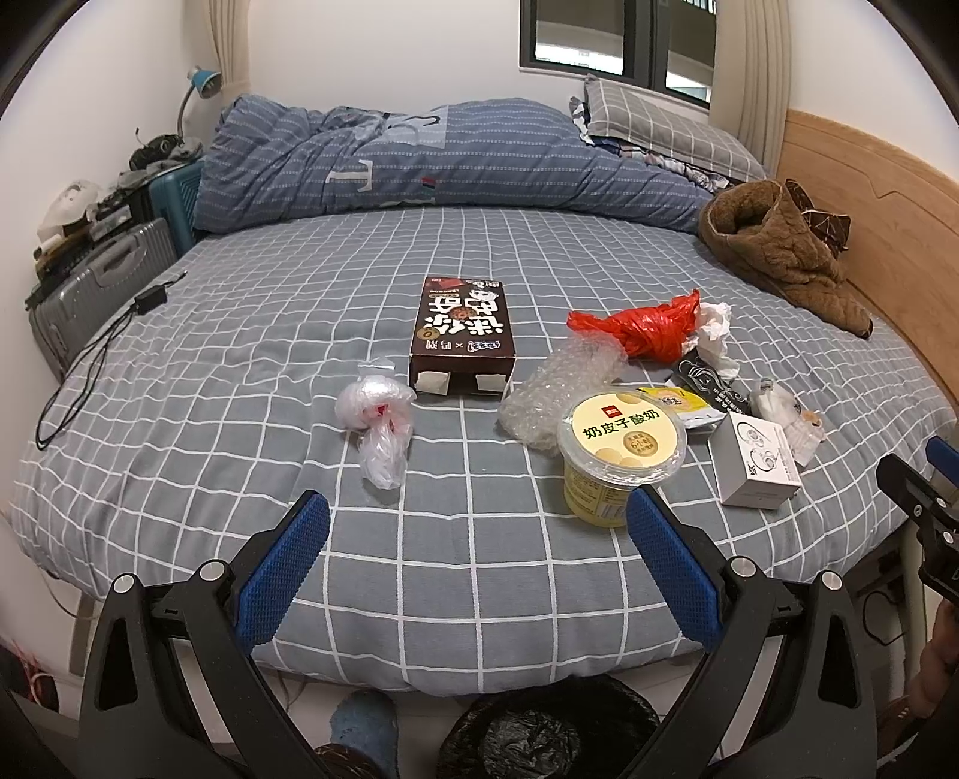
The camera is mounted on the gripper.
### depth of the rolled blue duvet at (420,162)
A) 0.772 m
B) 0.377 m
A

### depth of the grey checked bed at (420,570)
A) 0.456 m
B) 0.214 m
B

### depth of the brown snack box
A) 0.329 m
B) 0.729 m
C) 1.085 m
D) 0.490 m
A

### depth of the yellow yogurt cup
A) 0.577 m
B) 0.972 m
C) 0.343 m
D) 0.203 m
D

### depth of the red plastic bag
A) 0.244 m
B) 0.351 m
B

